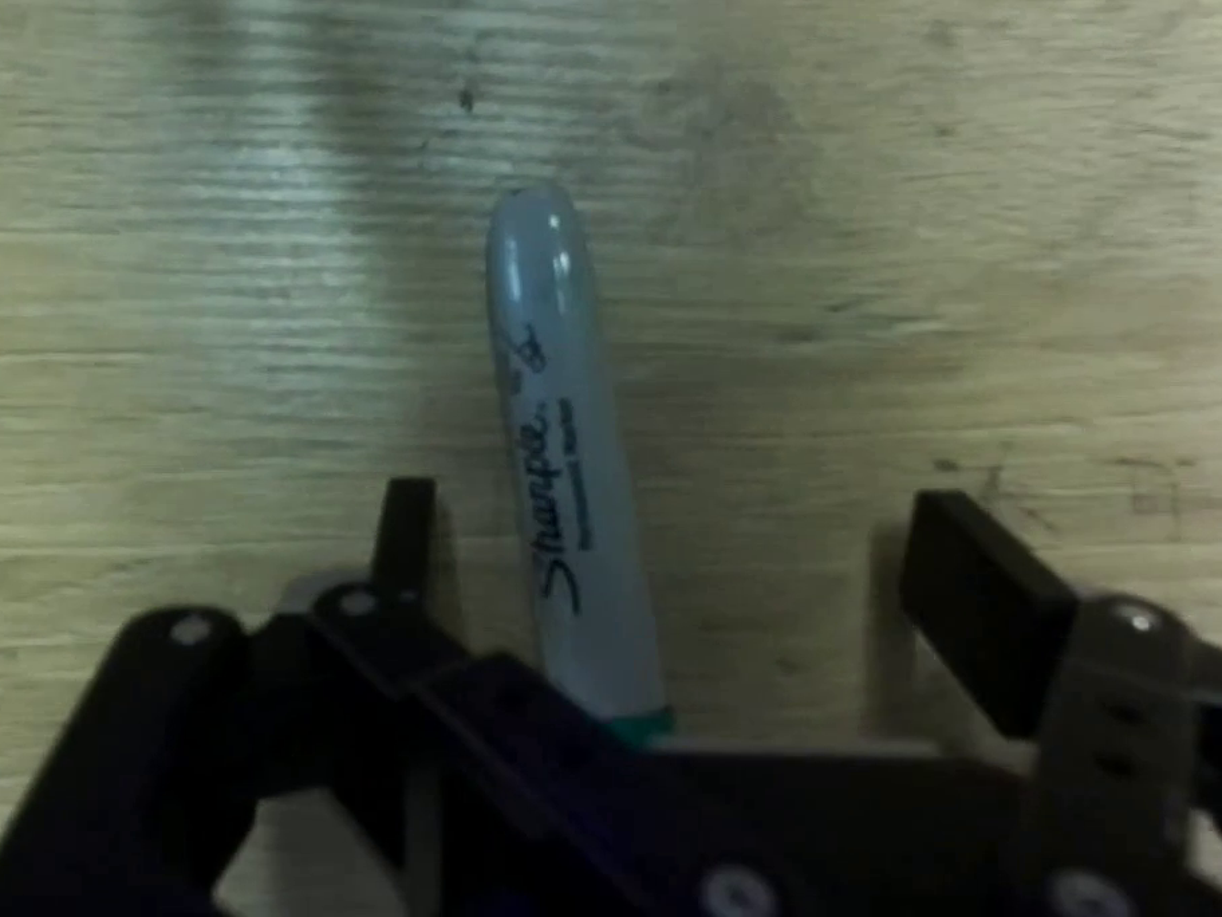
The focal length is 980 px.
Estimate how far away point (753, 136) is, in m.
0.178
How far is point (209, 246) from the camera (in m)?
0.176
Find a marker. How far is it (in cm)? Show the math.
Position in the image: (563, 449)
Edges: (519, 476), (626, 458)
Size in pixels = sqrt((626 - 519)**2 + (476 - 458)**2) = 109 px
True size ~ 1.8 cm
Distance = focal length * true size / size in pixels = 980 * 1.8 / 109 = 16.2 cm
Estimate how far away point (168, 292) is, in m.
0.175
